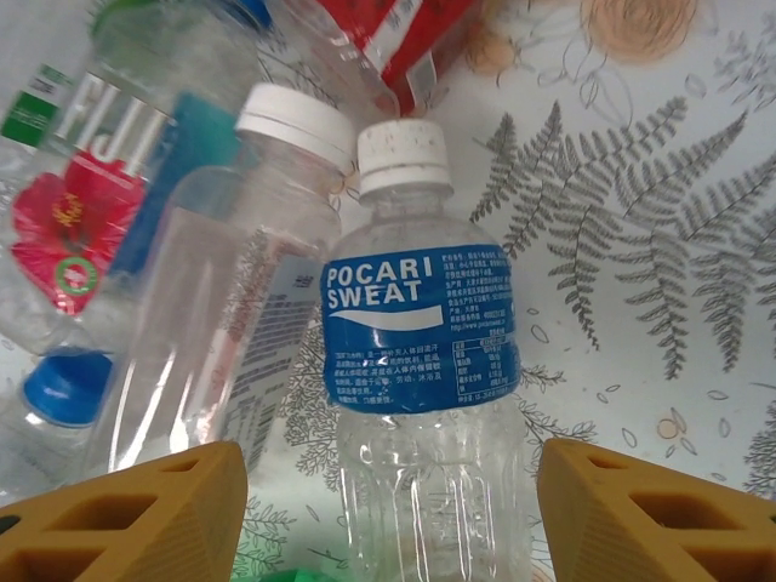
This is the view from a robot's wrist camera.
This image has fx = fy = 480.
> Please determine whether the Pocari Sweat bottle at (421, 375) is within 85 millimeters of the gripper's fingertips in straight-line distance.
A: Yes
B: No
A
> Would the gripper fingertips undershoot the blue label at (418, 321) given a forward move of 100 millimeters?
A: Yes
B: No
B
